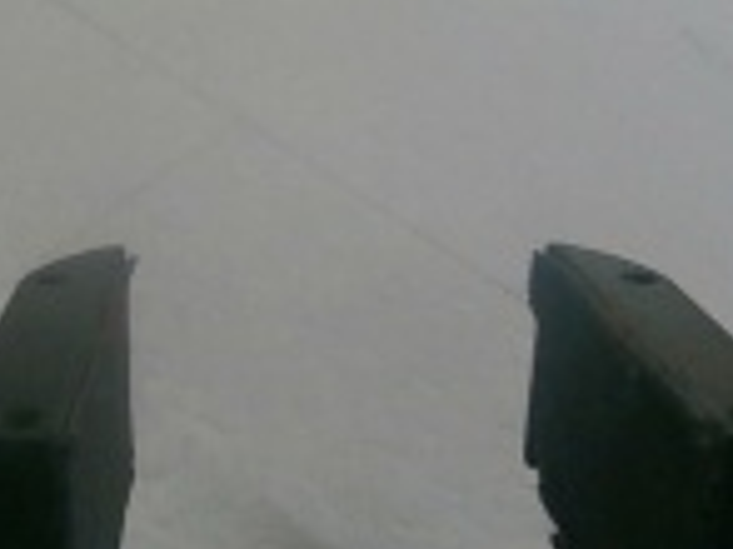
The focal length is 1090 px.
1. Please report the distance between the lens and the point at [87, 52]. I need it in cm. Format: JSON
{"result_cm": 18.5}
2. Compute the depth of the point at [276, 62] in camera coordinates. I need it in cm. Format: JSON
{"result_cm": 19.3}
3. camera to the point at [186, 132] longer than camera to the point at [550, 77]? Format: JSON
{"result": false}
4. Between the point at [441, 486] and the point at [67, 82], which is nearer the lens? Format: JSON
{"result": "point at [441, 486]"}
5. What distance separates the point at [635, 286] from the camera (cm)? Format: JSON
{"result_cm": 9.3}
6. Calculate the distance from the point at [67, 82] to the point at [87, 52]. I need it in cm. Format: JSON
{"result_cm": 0.8}
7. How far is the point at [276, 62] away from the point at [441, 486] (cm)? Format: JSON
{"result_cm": 8.7}
